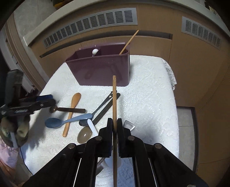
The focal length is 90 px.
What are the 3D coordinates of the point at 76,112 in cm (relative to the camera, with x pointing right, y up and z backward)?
(-10.6, -4.0, -22.7)

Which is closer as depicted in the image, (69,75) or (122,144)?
(122,144)

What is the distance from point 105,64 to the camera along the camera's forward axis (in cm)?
20.8

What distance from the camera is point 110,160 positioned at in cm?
14.7

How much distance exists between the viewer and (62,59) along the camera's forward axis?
1.559 feet

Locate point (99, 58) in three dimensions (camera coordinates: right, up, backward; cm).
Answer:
(-3.6, 9.4, -19.3)

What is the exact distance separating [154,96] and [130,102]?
0.070 meters

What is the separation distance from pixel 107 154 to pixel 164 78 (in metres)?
0.282

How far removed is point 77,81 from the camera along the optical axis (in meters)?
0.284

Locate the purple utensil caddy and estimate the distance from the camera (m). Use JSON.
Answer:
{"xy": [99, 70], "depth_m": 0.227}

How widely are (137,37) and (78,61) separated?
0.885 ft

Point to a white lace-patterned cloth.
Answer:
(151, 89)

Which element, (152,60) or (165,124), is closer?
(165,124)

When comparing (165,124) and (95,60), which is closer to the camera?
(165,124)

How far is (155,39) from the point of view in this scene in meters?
0.288

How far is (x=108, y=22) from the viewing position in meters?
0.271

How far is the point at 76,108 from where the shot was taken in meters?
0.232

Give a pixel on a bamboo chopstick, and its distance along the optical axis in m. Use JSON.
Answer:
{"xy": [114, 92], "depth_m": 0.159}

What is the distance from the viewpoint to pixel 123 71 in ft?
0.712

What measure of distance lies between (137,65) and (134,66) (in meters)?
0.016
